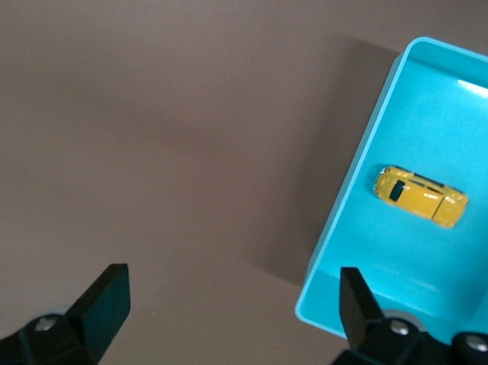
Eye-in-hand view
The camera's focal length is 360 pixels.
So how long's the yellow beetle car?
Around 105 mm, longest side.
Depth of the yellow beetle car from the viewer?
413 mm or so.
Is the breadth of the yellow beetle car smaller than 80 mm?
Yes.
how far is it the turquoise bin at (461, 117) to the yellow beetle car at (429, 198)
Roughly 103 mm.
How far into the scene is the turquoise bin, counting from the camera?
Looks like 417 mm.
